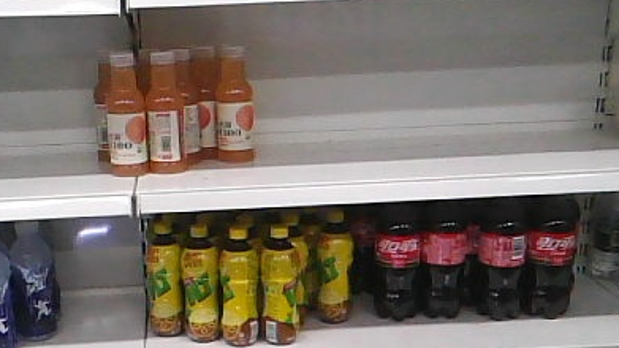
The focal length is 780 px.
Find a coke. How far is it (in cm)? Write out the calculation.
Location: (398, 238)
Opposite edges: (375, 261), (418, 262)
Apparent size = √((418 - 375)² + (262 - 261)²) = 43 px
Actual size ≈ 6.3 cm
Distance = focal length × actual size / apparent size = 780 × 6.3 / 43 = 114.3 cm
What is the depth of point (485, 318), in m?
1.206
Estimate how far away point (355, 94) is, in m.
1.300
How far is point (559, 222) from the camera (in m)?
1.137
